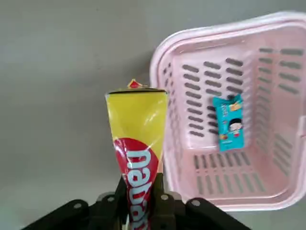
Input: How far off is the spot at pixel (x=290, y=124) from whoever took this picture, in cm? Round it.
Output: 26 cm
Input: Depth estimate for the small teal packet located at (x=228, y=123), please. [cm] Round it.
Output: 36 cm
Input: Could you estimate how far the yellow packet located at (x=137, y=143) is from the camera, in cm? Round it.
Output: 11 cm
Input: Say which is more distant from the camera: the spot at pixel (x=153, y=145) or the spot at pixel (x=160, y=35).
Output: the spot at pixel (x=160, y=35)
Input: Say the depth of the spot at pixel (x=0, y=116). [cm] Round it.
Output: 46 cm
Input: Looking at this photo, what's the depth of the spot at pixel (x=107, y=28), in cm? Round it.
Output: 36 cm
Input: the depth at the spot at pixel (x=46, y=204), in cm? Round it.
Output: 57 cm
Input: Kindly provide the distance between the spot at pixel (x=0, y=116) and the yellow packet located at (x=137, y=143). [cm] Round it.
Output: 51 cm
